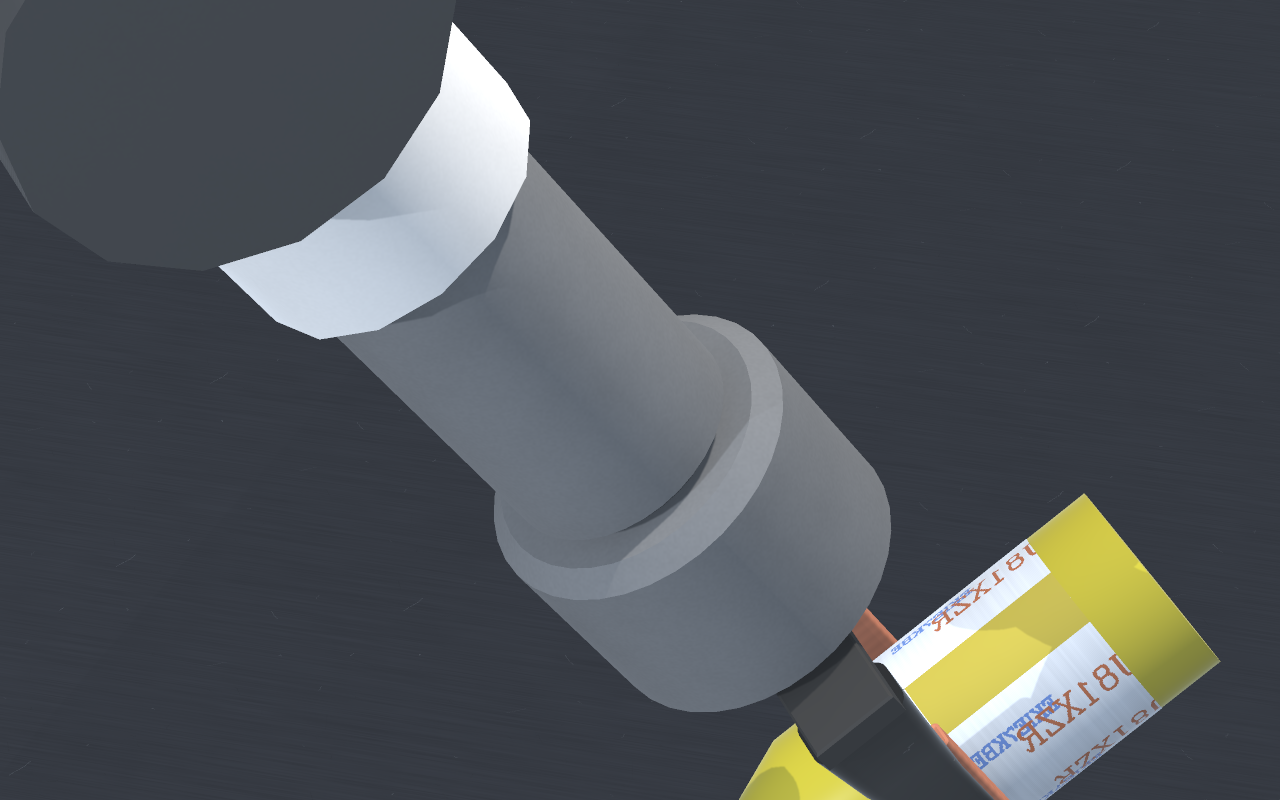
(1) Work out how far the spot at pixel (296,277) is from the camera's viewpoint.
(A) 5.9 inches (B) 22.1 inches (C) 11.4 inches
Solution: B
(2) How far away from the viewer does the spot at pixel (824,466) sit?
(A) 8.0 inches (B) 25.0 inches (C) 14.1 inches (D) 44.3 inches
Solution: B
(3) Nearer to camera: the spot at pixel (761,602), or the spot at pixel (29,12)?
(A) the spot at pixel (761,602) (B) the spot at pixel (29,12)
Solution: B
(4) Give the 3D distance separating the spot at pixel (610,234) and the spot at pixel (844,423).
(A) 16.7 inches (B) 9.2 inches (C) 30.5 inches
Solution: B
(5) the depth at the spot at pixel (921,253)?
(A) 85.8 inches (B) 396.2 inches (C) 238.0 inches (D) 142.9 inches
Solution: A
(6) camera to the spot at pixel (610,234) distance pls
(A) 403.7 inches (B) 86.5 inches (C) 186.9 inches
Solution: B
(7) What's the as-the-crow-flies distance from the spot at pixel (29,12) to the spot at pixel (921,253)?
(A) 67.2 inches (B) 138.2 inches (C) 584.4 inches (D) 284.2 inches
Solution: A
